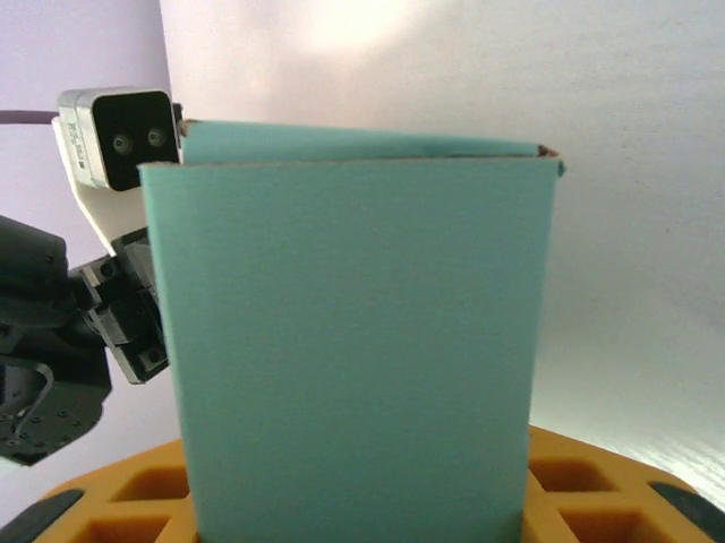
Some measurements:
Q1. what is distance of pixel (x=70, y=48) to the camera
Use cm.
A1. 51.5 cm

Q2. Camera-to-broad teal panel at (x=351, y=339) range in cm?
A2. 5.1 cm

Q3. Pixel (x=56, y=434): less than 20 cm from camera? Return a boolean.
A3. false

